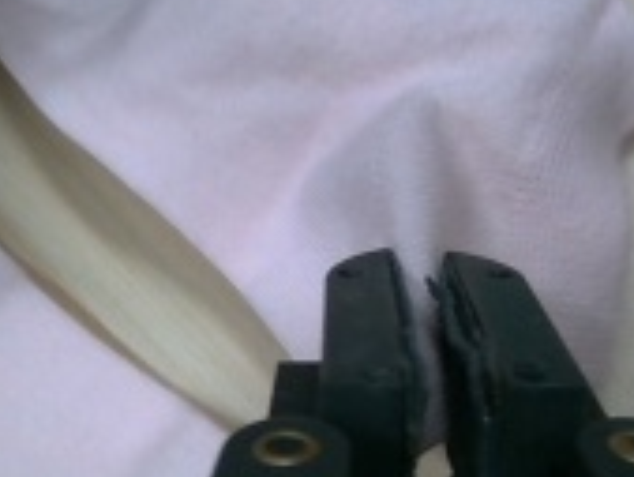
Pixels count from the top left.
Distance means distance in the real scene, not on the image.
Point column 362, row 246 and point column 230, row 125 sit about 38 millimetres from each other.
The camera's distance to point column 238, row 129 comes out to 131 millimetres.
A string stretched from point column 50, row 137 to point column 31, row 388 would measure 50 millimetres.
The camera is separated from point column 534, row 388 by 72 millimetres.
